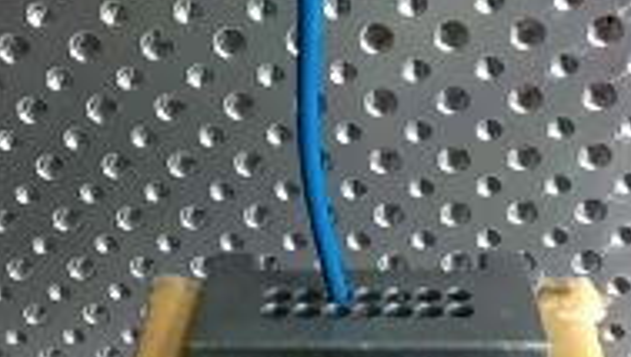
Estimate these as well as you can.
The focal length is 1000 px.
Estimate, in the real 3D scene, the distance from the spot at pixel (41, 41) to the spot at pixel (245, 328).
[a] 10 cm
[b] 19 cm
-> [b]
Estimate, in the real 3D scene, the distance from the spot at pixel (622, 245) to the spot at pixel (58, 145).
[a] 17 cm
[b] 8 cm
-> [a]
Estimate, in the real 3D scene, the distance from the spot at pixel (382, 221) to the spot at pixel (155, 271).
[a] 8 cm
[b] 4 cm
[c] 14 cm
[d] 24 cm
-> [a]
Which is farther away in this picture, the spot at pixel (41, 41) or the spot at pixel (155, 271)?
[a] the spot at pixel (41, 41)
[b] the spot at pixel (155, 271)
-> [b]
